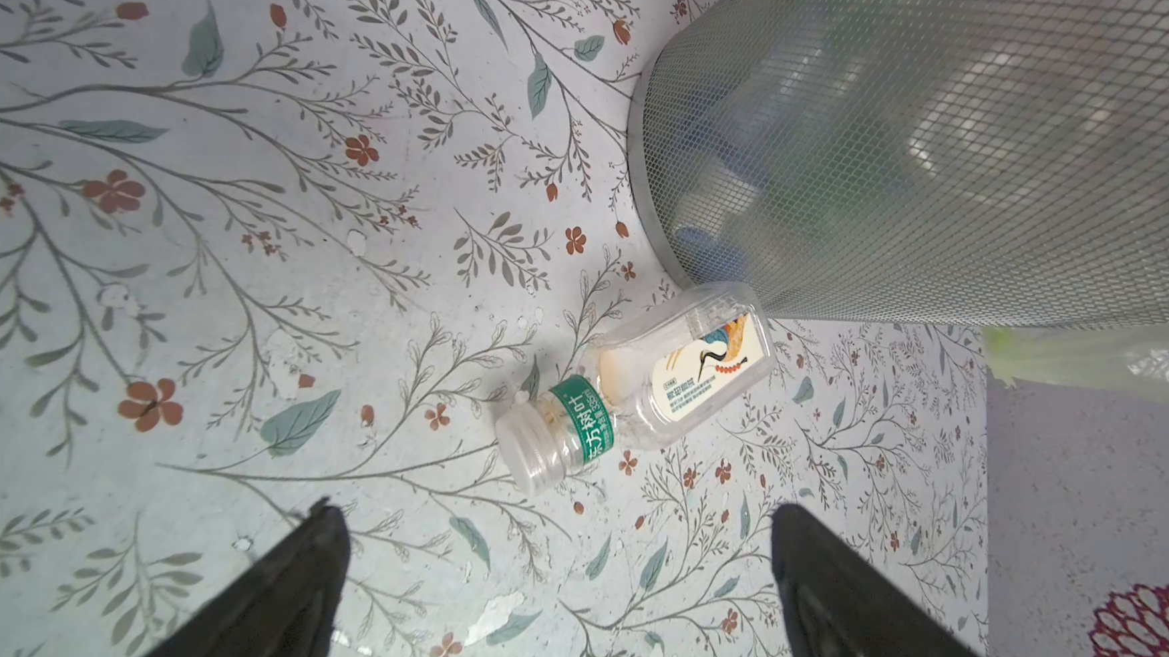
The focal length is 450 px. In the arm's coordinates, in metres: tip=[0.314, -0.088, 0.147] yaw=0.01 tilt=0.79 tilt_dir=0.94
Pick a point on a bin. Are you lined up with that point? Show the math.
Bin: at (934, 120)
Spot straight below the gripper: (403, 428)
Gap right in the image ≈ 0.154 m
Gap up in the image ≈ 0.116 m
Image right, in the arm's axes = (cos(yaw), sin(yaw)) = (cos(0.01), sin(0.01)) = (1.000, 0.010)
Image up, in the arm's axes = (-sin(yaw), cos(yaw)) = (-0.010, 1.000)
Move = gap right × image right + gap up × image up = 0.154 × (1.000, 0.010) + 0.116 × (-0.010, 1.000) = (0.153, 0.118) m
Goal = tip + move = (0.314, -0.088) + (0.153, 0.118) = (0.467, 0.030) m
Distance to move = √(0.153² + 0.118²) = 0.193 m
Lined up (within 0.02 m)? 0.193 ≥ 0.02, so no
